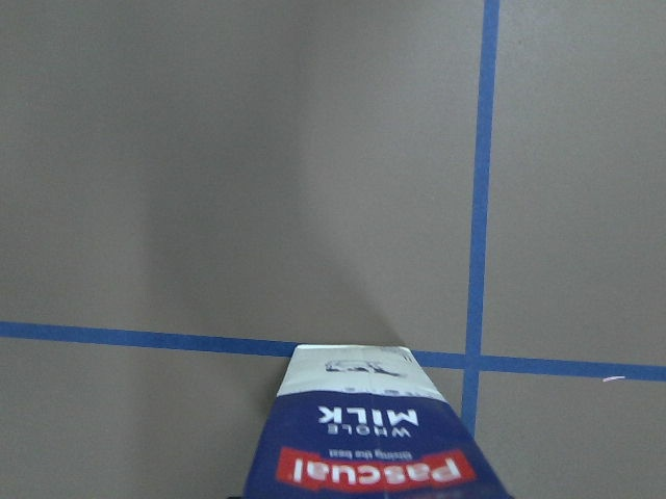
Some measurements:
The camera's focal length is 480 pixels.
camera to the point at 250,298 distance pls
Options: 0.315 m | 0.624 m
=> 0.315 m
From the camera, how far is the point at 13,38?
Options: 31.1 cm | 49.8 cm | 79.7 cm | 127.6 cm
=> 31.1 cm
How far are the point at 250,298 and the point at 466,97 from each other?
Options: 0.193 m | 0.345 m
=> 0.193 m
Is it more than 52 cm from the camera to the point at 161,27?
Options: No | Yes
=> No
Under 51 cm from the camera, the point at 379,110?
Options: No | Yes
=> Yes
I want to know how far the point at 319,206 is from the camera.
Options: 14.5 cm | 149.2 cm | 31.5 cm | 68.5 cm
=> 31.5 cm
